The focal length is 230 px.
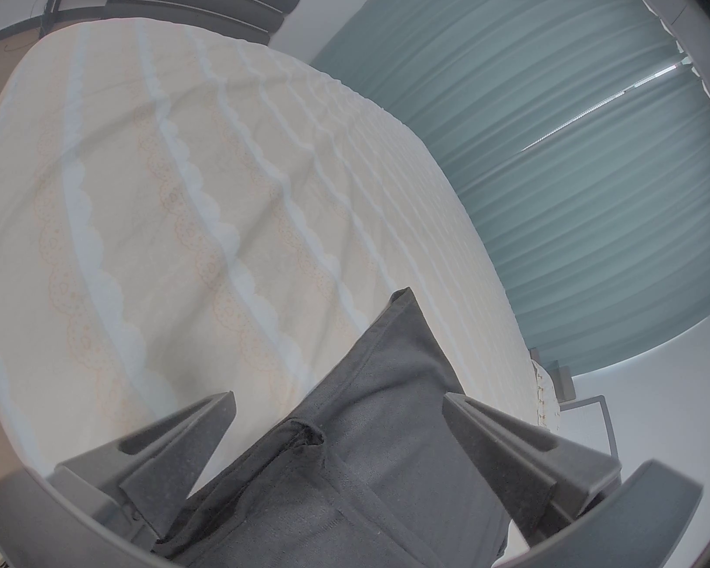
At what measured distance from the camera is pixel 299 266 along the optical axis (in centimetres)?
17.3

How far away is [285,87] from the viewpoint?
28.1cm

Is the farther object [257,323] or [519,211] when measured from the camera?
[519,211]

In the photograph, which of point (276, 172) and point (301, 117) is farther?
point (301, 117)

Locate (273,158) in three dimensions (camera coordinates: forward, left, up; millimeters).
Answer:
(198, 78, 125)

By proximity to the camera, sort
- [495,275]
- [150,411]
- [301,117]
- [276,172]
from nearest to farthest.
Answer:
1. [150,411]
2. [276,172]
3. [301,117]
4. [495,275]

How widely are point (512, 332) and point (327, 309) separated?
1023mm

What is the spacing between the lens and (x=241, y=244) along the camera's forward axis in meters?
0.140

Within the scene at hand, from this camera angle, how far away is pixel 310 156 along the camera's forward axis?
0.800ft

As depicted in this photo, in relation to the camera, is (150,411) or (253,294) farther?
(253,294)

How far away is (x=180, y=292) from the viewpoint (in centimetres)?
10.1

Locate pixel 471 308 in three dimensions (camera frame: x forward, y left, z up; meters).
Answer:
(0.476, -0.260, -0.053)

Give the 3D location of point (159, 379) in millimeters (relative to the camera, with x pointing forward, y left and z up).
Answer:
(80, 93, -46)

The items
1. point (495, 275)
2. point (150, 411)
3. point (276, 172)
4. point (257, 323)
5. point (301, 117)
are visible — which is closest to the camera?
point (150, 411)

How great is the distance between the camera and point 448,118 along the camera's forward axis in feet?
4.113

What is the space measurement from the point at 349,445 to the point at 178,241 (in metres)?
0.172

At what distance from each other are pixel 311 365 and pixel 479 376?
37.2 centimetres

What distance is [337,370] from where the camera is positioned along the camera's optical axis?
0.160m

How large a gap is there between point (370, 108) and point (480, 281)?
620mm

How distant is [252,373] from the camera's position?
0.386 ft

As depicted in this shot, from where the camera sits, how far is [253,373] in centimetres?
11.8

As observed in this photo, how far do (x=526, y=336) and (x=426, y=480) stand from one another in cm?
181.2

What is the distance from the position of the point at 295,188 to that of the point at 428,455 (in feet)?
0.966
